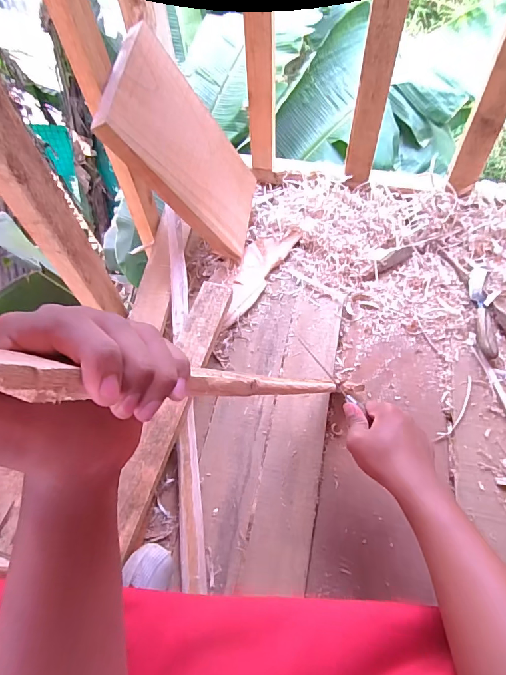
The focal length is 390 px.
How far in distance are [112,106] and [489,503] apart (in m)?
0.72

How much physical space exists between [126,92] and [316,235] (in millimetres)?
396

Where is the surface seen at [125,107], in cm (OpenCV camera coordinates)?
(-16.8, -30.4, 51.9)

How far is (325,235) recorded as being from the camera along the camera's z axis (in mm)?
759

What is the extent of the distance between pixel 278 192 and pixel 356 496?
2.027ft

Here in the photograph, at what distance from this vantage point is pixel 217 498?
55.5 cm

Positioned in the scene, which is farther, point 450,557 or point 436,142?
point 436,142

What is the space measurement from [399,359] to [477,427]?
0.491 feet

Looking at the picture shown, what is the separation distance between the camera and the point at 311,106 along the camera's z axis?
156.8 cm

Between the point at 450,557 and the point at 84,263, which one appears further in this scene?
the point at 84,263

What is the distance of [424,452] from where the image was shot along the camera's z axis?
0.43 metres

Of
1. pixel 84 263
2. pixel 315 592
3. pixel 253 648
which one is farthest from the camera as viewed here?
pixel 84 263

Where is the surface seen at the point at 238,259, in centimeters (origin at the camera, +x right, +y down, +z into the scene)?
(-2.9, -15.0, 75.5)

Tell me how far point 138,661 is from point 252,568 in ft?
0.81

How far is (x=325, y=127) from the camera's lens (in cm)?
157.1

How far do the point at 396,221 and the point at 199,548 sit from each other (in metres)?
0.66

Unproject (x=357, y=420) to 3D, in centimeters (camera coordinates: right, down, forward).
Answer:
(12.7, 10.1, 47.8)

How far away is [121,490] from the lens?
1.608 feet

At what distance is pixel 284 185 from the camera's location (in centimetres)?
84.1

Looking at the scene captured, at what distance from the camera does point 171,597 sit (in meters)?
0.32

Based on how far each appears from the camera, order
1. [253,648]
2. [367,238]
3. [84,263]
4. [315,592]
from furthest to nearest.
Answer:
[367,238] → [84,263] → [315,592] → [253,648]

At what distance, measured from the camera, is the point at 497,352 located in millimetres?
623

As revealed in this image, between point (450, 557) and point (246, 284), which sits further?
point (246, 284)
